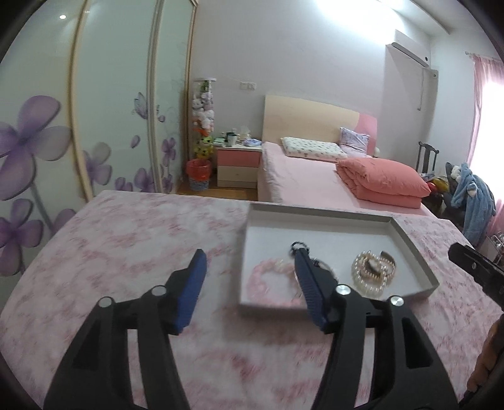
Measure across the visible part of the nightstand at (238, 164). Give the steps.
Actual size ≈ 45.9 cm
Edge pixels: (238, 187), (239, 144)
Size in pixels = sqrt((239 - 238)^2 + (187 - 144)^2) = 43 px
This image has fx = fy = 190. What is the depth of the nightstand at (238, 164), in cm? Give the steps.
Depth = focal length * actual size / size in pixels = 190 * 45.9 / 43 = 202.8 cm
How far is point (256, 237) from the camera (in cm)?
32.5
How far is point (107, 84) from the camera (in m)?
0.656
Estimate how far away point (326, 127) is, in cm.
202.6
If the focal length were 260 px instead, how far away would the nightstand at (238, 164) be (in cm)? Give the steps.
Depth = focal length * actual size / size in pixels = 260 * 45.9 / 43 = 277.5 cm
